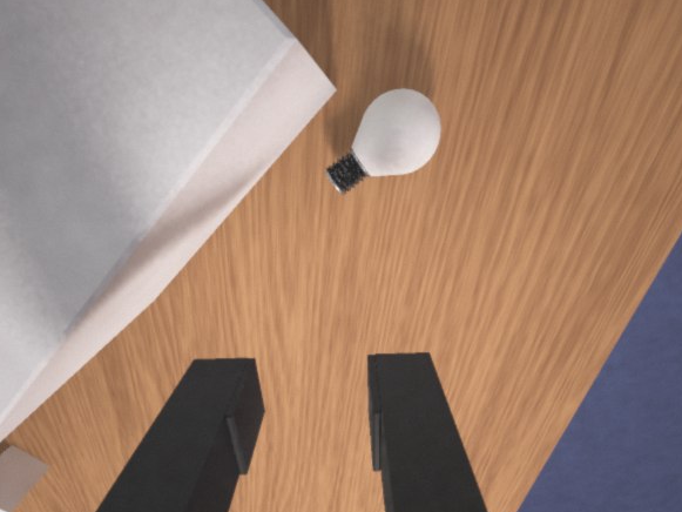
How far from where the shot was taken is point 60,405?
0.611 feet

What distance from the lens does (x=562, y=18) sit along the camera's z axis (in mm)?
101

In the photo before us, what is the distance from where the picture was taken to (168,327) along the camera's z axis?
0.522 ft

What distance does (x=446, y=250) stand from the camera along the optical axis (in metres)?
0.136

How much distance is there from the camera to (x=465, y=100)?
0.366 feet

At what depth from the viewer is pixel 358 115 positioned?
11.5cm

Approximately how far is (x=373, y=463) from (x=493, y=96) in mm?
120

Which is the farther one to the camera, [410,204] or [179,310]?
[179,310]

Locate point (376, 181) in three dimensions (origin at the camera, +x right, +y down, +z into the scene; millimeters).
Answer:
(14, -30, 125)

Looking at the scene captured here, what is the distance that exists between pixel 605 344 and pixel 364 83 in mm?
166

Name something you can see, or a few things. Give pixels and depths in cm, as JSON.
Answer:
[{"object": "block", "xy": [4, 485], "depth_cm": 19.1}, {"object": "box", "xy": [108, 157], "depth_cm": 4.2}, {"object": "bulb", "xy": [389, 140], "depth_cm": 9.4}]

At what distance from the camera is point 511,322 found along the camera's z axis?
0.149 meters

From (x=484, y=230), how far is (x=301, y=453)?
0.172 m

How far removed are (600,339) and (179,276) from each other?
0.673 ft

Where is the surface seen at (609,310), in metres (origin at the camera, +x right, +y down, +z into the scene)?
(0.126, 0.026, 0.144)

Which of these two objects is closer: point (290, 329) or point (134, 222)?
point (134, 222)

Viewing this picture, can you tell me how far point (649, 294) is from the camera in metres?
1.135

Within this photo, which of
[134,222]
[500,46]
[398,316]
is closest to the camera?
[134,222]
